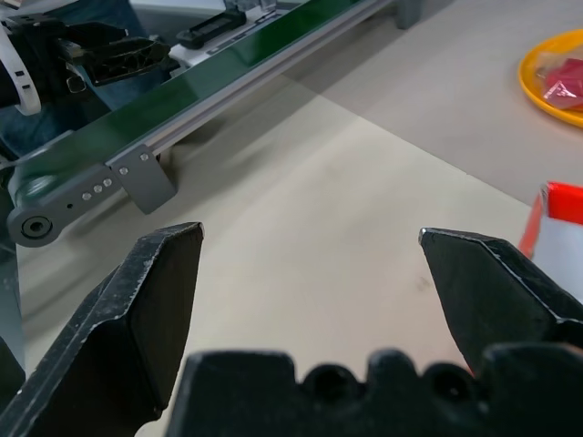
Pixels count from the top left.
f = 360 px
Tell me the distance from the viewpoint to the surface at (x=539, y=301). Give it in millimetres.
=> 62 mm
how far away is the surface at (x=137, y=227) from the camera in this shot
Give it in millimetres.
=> 369 mm
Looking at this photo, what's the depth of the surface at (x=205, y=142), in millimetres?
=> 453 mm
